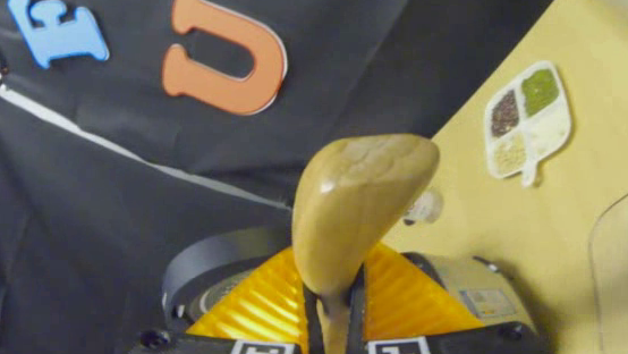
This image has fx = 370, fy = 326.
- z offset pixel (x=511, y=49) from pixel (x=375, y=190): 0.509 metres.
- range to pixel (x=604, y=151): 0.328 metres.
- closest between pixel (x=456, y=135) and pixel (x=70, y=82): Pixel (x=456, y=135).
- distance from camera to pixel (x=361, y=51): 0.679 metres.
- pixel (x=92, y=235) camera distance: 1.125 metres.
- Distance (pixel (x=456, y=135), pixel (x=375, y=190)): 0.662 metres.
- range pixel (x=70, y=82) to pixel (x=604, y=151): 1.179 metres.
